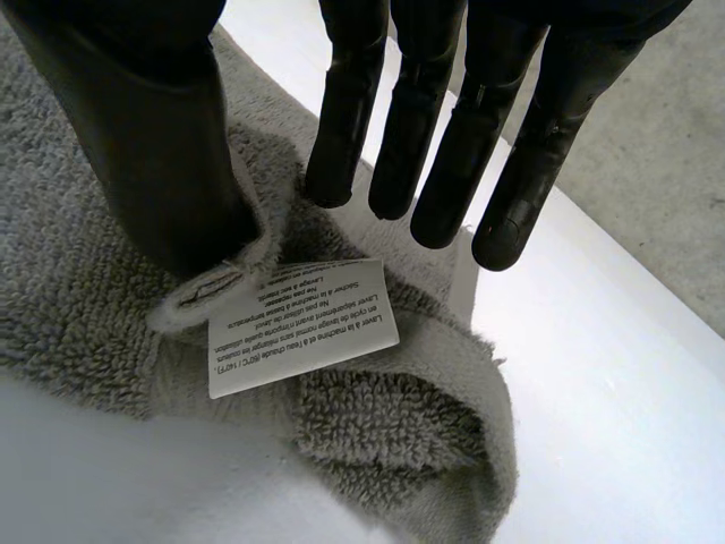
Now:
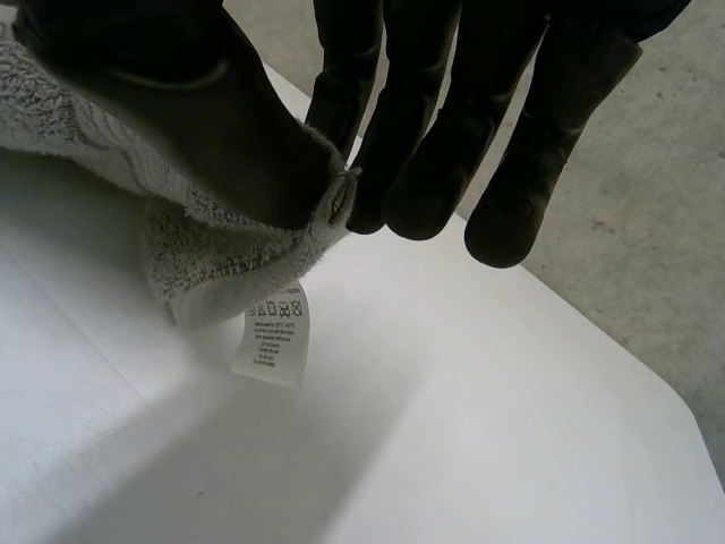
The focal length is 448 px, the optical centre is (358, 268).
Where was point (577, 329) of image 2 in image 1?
[680, 316]
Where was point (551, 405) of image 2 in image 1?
[686, 406]
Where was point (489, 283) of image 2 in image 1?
[597, 261]
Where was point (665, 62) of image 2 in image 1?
out of view
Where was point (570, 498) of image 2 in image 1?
out of view
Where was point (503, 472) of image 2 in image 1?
[669, 489]
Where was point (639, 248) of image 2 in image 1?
out of view
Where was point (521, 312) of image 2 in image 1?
[632, 295]
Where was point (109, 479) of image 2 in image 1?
[307, 507]
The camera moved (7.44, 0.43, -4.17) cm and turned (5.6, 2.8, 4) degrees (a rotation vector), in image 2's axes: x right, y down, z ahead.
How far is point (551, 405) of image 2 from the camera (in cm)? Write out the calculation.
Same point in image 1: (686, 406)
Lens distortion: small
Without the rotation = (686, 406) rotated by (-5.6, -2.8, -4) degrees = (674, 427)
Parallax in x = 674 − 551 = 123 px
Pixels from centre = 674 − 358 = 316 px
Depth = (focal length × move right − pixels from centre × move ahead) / parallax = (448 × 7.44 − 316 × (-4.17)) / 123 = (3333.12 − (-1317.72)) / 123 = 4650.84 / 123 = 37.8 cm
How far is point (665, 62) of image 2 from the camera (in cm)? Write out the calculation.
Same point in image 1: out of view, so can't triangulate
Estimated depth ≈ 51.0 cm
